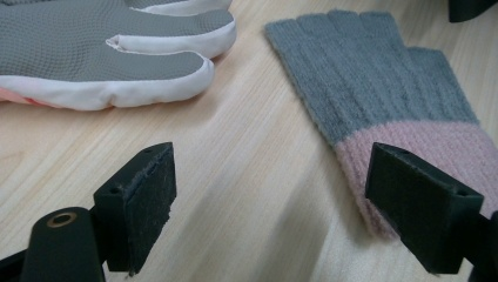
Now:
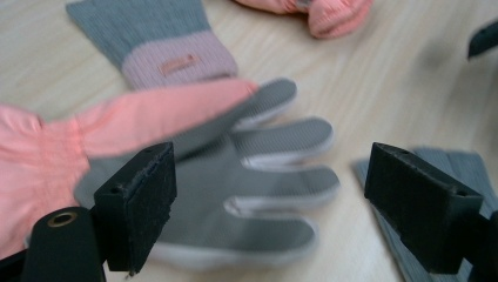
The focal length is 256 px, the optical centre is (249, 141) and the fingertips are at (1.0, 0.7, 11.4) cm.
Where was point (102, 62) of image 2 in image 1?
out of view
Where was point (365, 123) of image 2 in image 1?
out of view
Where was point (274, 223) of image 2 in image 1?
[162, 58]
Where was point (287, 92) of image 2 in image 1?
out of view
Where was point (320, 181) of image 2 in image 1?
[215, 20]
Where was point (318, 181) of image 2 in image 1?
[213, 20]
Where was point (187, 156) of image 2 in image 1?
out of view
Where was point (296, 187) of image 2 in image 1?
[189, 28]
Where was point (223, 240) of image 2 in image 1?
[106, 73]
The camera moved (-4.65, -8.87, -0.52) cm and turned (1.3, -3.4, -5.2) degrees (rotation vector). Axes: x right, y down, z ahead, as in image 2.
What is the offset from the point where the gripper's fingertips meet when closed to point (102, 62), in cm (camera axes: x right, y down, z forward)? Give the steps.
In image 1: out of view, so can't triangulate
Estimated depth ≈ 21.6 cm
Right of the camera = (x - centre x) * depth / focal length = (102 - 249) * 21.6 / 256 = -12.4 cm
Down from the camera = (y - centre y) * depth / focal length = (62 - 141) * 21.6 / 256 = -6.7 cm
Offset = (right, down, depth) - fingertips = (-12.4, -6.7, 21.6) - (1.0, 0.7, 11.4) = (-13.4, -7.4, 10.2) cm
Is that point where the fingertips would close? no
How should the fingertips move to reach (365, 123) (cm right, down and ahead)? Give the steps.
In image 1: out of view, so can't triangulate
Estimated depth ≈ 20.2 cm
Right of the camera = (x - centre x) * depth / focal length = (365 - 249) * 20.2 / 256 = 9.2 cm
Down from the camera = (y - centre y) * depth / focal length = (123 - 141) * 20.2 / 256 = -1.4 cm
Offset = (right, down, depth) - fingertips = (9.2, -1.4, 20.2) - (1.0, 0.7, 11.4) = (8.2, -2.1, 8.8) cm
Is that point where the fingertips would close? no
